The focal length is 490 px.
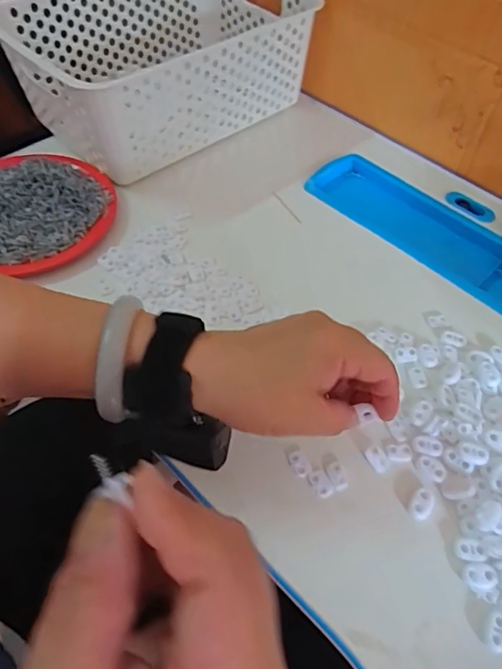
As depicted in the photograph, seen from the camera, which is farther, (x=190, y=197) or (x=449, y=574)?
(x=190, y=197)

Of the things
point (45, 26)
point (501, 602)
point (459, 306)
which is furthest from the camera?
point (45, 26)

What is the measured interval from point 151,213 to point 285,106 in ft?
0.777

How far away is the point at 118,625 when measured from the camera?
13.0 cm

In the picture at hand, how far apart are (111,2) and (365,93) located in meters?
0.312

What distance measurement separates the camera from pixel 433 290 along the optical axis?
0.438m

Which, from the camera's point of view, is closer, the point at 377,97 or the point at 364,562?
the point at 364,562

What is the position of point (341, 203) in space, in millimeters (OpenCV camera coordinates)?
(102, -147, 544)

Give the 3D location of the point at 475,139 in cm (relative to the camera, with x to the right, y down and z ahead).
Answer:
(23.4, -20.2, 49.8)

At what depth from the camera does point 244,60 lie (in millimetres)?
504

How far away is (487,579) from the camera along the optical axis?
0.960 ft

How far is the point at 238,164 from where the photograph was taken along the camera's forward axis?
54.4 centimetres

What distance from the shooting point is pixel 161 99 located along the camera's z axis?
46.7 cm

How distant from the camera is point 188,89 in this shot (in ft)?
1.567

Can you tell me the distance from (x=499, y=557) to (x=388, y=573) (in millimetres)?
70

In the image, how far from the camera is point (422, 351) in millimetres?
393

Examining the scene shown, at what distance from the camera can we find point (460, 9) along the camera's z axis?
0.445 meters

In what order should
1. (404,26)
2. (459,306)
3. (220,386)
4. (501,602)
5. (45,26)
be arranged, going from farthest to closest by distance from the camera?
(45,26) > (404,26) > (459,306) > (501,602) > (220,386)

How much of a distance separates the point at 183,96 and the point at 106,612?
0.461 meters

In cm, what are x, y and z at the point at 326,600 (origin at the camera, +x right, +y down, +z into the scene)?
(4.7, 16.2, 29.0)

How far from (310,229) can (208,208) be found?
106 mm

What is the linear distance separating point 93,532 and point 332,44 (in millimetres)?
600

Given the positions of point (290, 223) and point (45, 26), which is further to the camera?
point (45, 26)
